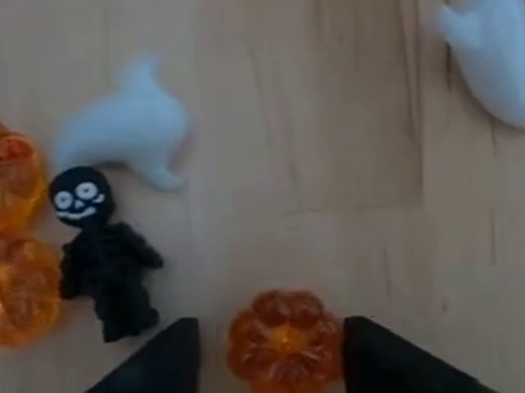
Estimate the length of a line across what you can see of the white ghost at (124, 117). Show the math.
Real size: about 2.2 cm
Opposite edges: (81, 110), (187, 129)
Size in the image = sqrt((187 - 81)^2 + (129 - 110)^2) = 108 px
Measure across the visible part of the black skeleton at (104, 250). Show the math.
Real size: about 1.7 cm
Opposite edges: (62, 281), (134, 230)
Size in the image = sqrt((134 - 62)^2 + (281 - 230)^2) = 88 px
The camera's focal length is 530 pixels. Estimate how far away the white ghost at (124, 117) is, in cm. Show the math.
Depth = focal length * real size / size in the image = 530 * 2.2 / 108 = 10.8 cm
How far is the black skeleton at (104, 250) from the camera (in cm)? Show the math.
Depth = focal length * real size / size in the image = 530 * 1.7 / 88 = 10.2 cm
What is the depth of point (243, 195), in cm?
11.2
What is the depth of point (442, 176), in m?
0.11
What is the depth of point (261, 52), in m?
0.11
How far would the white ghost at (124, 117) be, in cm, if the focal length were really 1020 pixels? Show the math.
Depth = focal length * real size / size in the image = 1020 * 2.2 / 108 = 20.8 cm
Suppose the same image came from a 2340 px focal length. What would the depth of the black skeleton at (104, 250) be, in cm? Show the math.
Depth = focal length * real size / size in the image = 2340 * 1.7 / 88 = 45.2 cm
